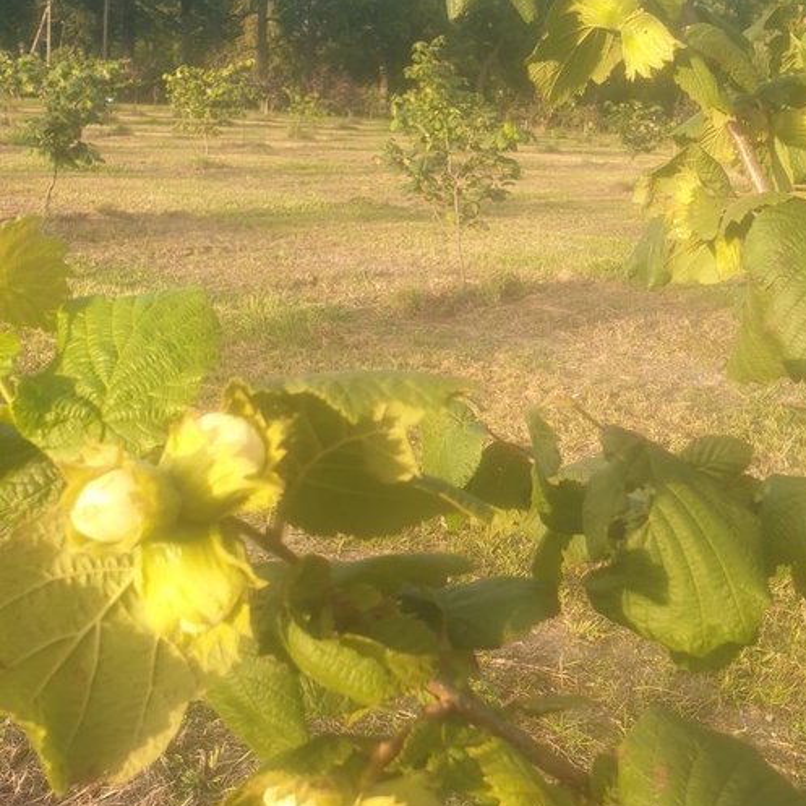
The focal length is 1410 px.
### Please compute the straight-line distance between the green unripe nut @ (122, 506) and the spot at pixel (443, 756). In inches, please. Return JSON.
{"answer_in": 4.9}

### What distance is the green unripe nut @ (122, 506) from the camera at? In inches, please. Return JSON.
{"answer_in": 16.3}

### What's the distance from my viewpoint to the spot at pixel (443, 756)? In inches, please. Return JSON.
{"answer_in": 17.3}

